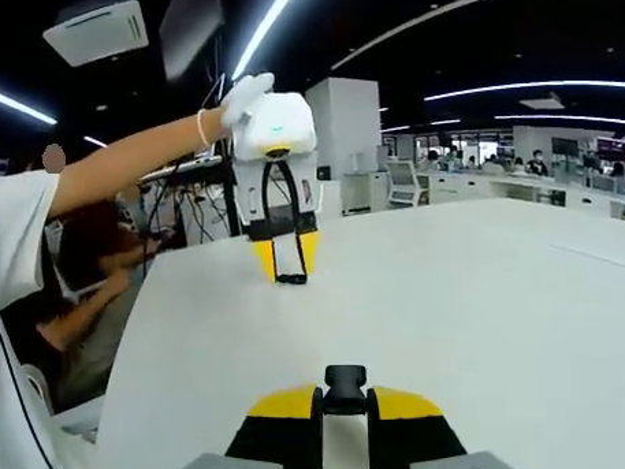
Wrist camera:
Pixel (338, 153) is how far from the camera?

around 489.7 cm

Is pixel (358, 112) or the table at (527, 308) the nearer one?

the table at (527, 308)

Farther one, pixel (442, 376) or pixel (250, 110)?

pixel (250, 110)

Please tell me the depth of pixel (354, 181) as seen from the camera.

around 473.7 cm

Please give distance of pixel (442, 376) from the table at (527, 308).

around 12.7 cm

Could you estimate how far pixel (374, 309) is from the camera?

around 24.4 cm

